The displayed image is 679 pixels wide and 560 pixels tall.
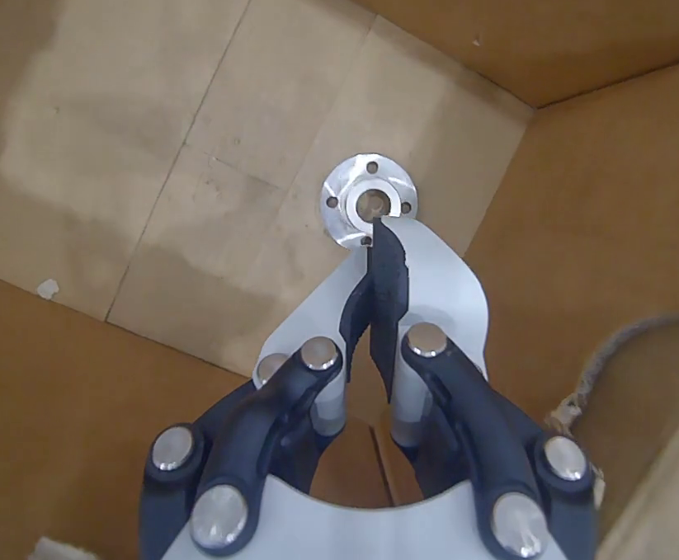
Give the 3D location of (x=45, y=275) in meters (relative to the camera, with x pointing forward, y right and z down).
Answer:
(0.228, -0.161, -0.002)

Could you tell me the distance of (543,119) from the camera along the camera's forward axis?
0.677 ft

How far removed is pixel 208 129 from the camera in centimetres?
21.5

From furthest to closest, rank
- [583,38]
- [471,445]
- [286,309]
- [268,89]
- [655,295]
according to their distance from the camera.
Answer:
[286,309], [268,89], [583,38], [655,295], [471,445]

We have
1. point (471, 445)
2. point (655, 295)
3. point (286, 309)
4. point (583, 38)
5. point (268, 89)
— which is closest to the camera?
point (471, 445)

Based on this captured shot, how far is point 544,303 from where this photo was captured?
6.00 inches

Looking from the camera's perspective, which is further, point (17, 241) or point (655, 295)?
point (17, 241)

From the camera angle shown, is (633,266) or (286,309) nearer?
(633,266)

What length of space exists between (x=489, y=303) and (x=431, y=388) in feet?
0.401

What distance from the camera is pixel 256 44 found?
20.5cm

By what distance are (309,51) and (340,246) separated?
108mm

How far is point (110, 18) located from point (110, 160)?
72mm

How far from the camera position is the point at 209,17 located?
201mm

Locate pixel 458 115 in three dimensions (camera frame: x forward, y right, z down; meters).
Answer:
(0.219, 0.067, -0.096)

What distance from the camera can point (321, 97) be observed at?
21.3 cm

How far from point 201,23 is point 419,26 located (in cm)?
11.4

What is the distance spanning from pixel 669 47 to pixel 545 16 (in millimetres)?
47

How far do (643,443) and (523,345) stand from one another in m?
0.060

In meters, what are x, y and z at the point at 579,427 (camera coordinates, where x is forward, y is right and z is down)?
(0.119, 0.075, 0.047)

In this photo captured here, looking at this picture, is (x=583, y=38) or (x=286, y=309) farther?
(x=286, y=309)

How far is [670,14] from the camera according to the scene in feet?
0.346

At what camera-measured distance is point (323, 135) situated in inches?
8.60

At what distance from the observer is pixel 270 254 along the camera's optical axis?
233mm
